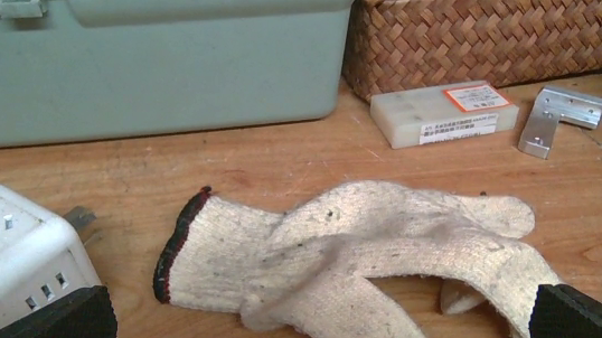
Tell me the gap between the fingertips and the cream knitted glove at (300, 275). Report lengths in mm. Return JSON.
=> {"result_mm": 104}
